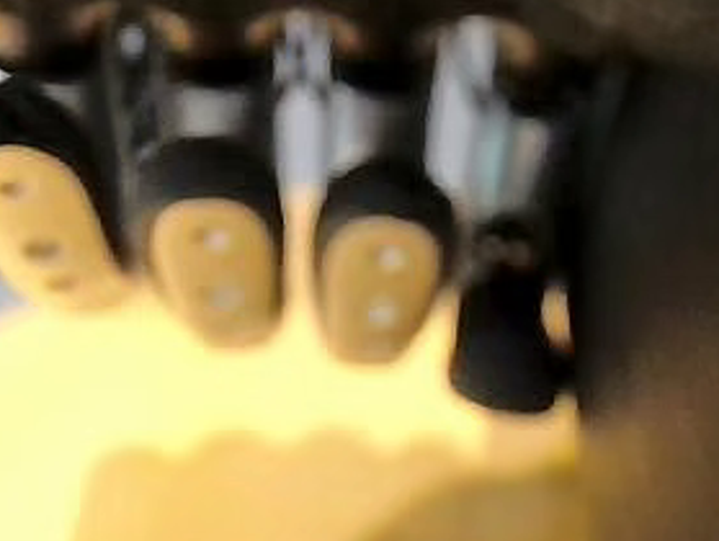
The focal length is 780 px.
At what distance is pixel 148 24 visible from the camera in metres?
0.081

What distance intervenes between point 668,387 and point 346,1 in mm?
46

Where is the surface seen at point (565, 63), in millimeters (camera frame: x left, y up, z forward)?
(-20, 20, 84)

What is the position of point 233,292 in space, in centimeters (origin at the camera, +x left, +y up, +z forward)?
(1.6, -0.3, 10.0)

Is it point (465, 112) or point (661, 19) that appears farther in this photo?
point (465, 112)

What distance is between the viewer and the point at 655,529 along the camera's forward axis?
0.074 metres

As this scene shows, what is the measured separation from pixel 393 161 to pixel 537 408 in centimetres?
3.9

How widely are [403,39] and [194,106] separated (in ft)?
0.077

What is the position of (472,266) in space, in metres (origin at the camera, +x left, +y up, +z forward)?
(-0.014, 0.000, 0.104)

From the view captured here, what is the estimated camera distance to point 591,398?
86mm

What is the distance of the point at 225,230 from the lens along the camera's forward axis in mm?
93

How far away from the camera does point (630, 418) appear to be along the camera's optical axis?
77 mm

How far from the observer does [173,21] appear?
0.263 ft

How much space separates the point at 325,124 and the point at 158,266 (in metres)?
0.027

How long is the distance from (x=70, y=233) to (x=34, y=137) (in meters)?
0.014

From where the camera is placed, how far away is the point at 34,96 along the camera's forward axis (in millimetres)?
84

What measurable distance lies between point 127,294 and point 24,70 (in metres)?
0.031

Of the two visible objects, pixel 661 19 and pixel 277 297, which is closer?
pixel 661 19

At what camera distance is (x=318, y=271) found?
9.7 cm

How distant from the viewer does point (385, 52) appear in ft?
0.283
